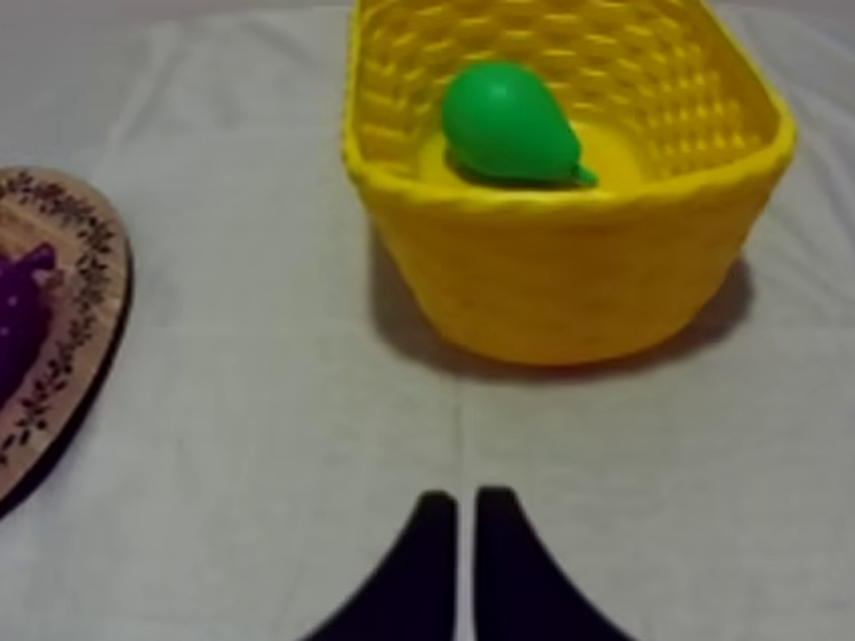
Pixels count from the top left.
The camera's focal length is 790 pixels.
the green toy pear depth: 400 millimetres
